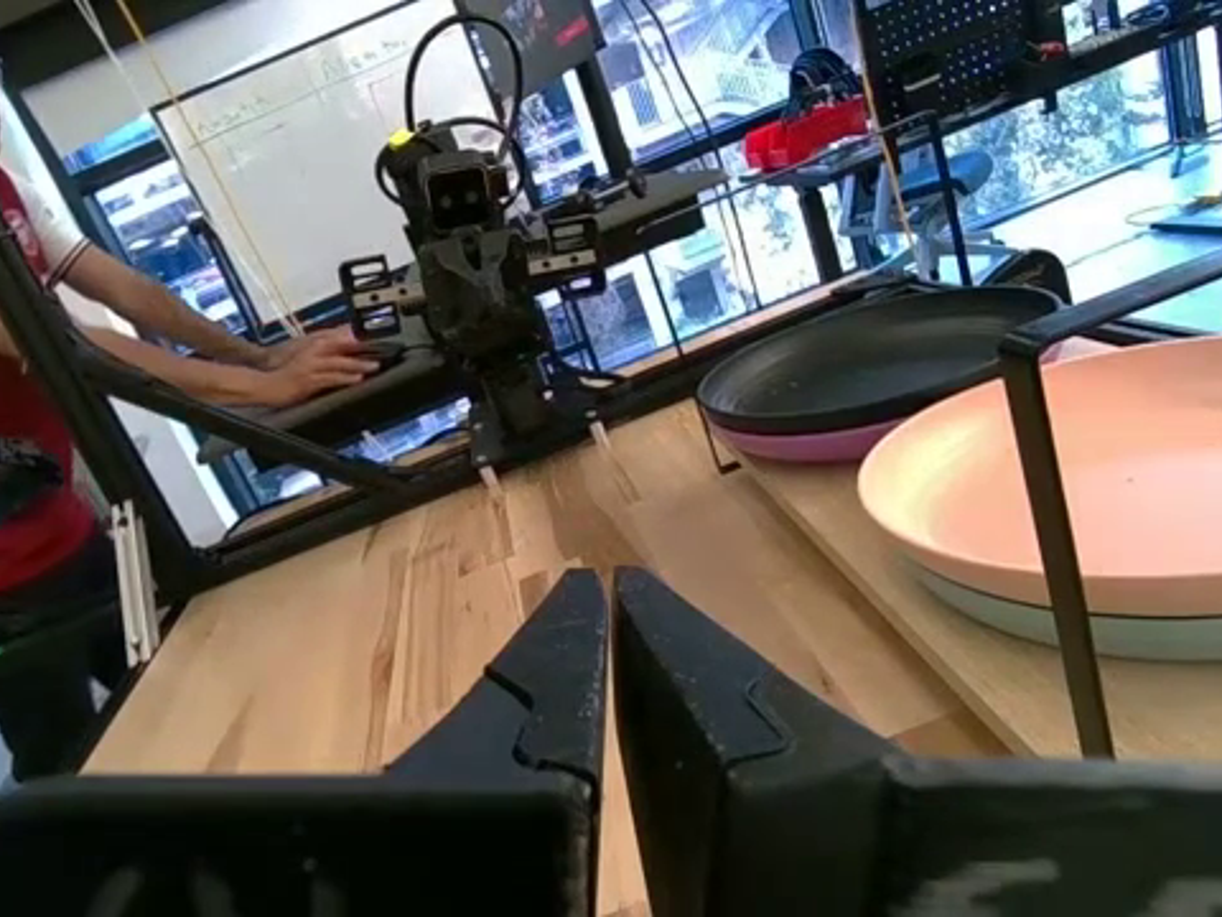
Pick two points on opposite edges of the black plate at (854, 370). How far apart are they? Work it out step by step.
Real size ≈ 18.0 cm
Edge pixels: (703, 405), (1014, 327)
Size in the image = √((1014 − 703)² + (405 − 327)²) = 321 px
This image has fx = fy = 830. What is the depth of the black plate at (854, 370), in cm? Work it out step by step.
Distance = focal length × real size / size in the image = 830 × 18.0 / 321 = 46.5 cm
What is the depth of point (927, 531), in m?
0.339
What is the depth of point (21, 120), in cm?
328.6
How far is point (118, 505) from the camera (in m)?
0.743
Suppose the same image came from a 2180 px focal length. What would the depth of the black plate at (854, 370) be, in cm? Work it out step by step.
Distance = focal length × real size / size in the image = 2180 × 18.0 / 321 = 122.2 cm
